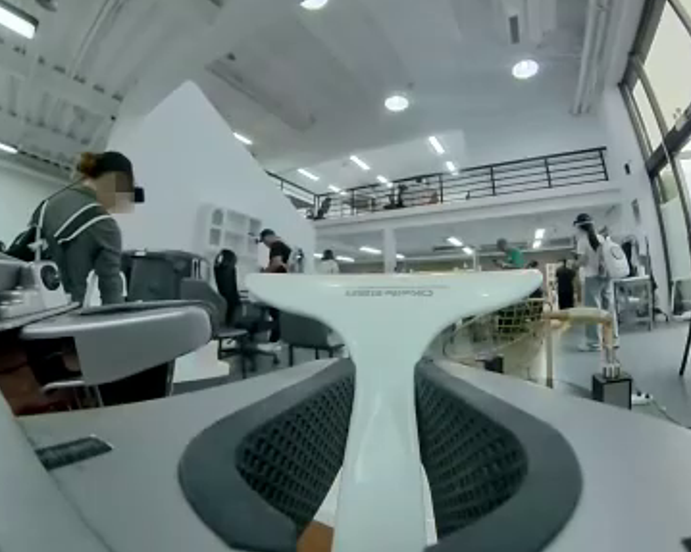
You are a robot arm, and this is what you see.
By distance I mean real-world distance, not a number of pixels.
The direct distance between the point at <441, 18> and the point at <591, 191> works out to 4.4 m.
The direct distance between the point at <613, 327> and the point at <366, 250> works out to 6.8 m.
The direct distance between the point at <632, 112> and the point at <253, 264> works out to 7.1 m.
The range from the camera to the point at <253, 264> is 4.4 m.
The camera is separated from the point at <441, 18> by 3.7 m.
